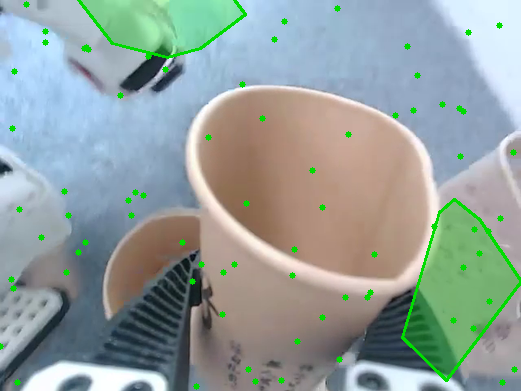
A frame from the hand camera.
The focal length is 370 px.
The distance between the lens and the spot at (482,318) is 26 cm.
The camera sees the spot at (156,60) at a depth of 20 cm.
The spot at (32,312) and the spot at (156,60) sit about 19 cm from each other.
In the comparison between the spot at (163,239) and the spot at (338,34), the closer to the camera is the spot at (163,239).
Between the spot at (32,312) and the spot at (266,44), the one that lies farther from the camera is the spot at (266,44).
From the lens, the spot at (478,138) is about 42 cm away.
